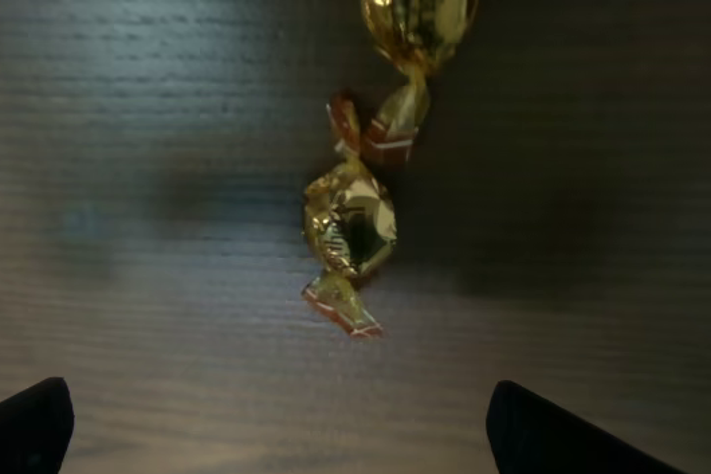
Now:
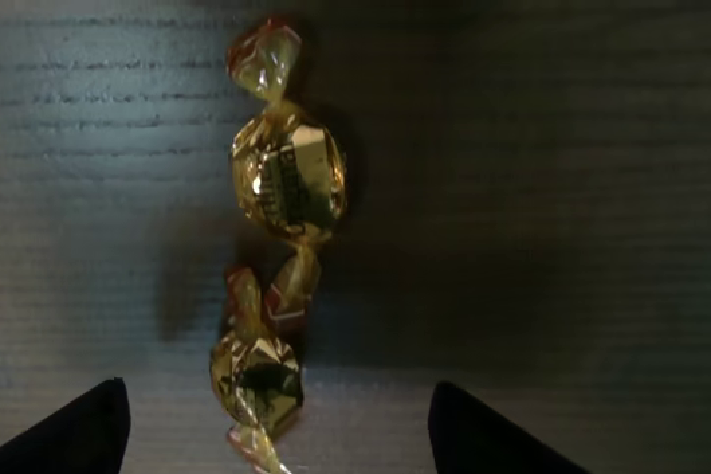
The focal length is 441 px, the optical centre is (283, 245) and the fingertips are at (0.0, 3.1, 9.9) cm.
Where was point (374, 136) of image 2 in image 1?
out of view
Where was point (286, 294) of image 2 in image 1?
[396, 121]
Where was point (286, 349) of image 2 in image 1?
[383, 190]
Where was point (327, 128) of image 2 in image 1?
out of view
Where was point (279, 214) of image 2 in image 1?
[409, 16]
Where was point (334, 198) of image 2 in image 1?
[468, 2]
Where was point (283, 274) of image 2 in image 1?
[389, 106]
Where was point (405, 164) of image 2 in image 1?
out of view
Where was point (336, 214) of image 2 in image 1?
[463, 26]
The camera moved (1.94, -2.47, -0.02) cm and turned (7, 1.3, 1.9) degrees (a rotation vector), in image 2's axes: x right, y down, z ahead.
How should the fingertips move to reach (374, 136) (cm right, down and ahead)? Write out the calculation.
Same point in image 1: out of view, so can't triangulate
Estimated depth ≈ 9.1 cm
Right of the camera = (x - centre x) · depth / focal length = (374 - 283) · 9.1 / 441 = 1.9 cm
Down from the camera = (y - centre y) · depth / focal length = (136 - 245) · 9.1 / 441 = -2.2 cm
From the fingertips = (right, down, depth) - fingertips = (1.9, -2.2, 9.1) - (0.0, 3.1, 9.9) = (1.9, -5.3, -0.8) cm
Would closing now pinch that exact spot? no
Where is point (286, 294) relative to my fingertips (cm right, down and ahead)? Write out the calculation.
Same point in image 1: (396, 121)
Lens distortion: small
Without the rotation = (396, 121) rotated by (-7, -1.3, -1.9) degrees = (379, 175)
Shift in y = 175 - 294 = -119 px
Pixels from centre = 175 - 245 = -70 px
Depth = (focal length · move down - pixels from centre · move ahead) / shift = (441 · (-2.47) - (-70) · (-0.02)) / (-119) = (-1089.27 - 1.4) / (-119) = -1090.67 / (-119) = 9.2 cm
Right of the camera = (x - centre x) · depth / focal length = (286 - 283) · 9.2 / 441 = 0.1 cm
Down from the camera = (y - centre y) · depth / focal length = (294 - 245) · 9.2 / 441 = 1.0 cm
From the fingertips = (right, down, depth) - fingertips = (0.1, 1.0, 9.2) - (0.0, 3.1, 9.9) = (0.1, -2.1, -0.7) cm
Would closing now pinch that exact spot? no
